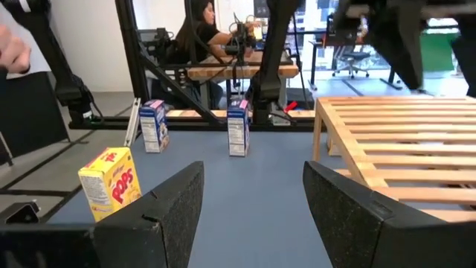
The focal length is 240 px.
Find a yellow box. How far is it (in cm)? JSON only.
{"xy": [108, 175], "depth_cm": 33.4}
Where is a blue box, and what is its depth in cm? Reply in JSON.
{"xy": [152, 119], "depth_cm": 56.9}
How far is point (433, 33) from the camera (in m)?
3.342
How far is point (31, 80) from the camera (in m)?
2.018
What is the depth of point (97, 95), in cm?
358.4
